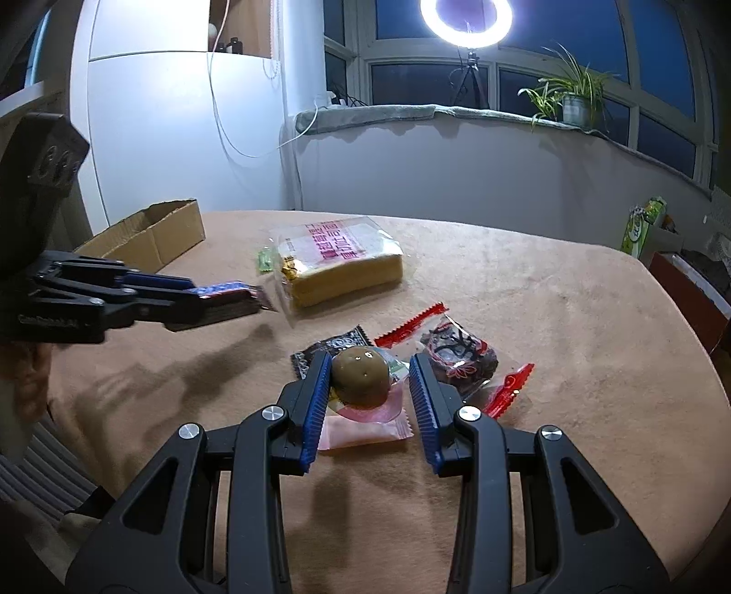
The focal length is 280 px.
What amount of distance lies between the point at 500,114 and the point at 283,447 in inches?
31.97

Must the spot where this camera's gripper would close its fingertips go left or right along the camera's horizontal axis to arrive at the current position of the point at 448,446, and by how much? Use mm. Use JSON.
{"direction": "right", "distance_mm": 22}

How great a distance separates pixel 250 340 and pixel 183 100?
1.859 feet

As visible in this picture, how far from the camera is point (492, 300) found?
0.743 feet

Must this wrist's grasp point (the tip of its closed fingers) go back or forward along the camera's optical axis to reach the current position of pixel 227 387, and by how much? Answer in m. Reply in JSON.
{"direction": "forward", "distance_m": 0.028}

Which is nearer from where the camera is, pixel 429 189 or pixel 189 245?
pixel 189 245

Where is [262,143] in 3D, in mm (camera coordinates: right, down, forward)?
(-298, -415, 685)

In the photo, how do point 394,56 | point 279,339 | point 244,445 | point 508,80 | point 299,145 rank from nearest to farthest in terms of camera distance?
point 244,445
point 279,339
point 299,145
point 508,80
point 394,56

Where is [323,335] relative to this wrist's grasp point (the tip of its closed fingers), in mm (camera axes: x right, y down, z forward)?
(-32, -3, 71)

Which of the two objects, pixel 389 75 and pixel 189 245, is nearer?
pixel 189 245

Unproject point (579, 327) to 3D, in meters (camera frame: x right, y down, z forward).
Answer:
(0.180, 0.033, 0.186)

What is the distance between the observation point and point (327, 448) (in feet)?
0.41

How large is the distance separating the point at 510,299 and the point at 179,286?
263mm

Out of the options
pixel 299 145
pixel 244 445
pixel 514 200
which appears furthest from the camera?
pixel 299 145

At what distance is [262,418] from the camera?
0.238 ft

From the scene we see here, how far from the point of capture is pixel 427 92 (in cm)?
120.6

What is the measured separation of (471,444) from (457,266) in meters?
0.23

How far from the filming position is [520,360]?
0.548ft

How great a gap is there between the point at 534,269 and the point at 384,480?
0.853 feet

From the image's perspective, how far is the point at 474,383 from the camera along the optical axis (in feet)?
0.42

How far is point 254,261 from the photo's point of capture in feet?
1.01

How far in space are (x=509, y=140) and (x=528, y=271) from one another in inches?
21.65

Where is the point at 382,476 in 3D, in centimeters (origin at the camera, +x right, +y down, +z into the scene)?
(0.8, 8.9, 11.1)

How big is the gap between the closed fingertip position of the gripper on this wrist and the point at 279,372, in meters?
0.07

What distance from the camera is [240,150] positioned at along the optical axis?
2.015 feet

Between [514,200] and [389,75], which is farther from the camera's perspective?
[389,75]

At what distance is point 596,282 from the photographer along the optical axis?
0.787ft
